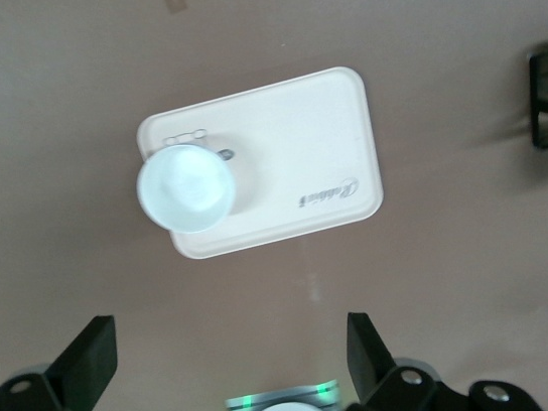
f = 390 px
**Question:** how far do my fingers have to go to hit the white bowl at column 186, row 183, each way
In mm, please. Digits only. Use signs: + is right and up and forward.
**Answer:** -87, 16, 371

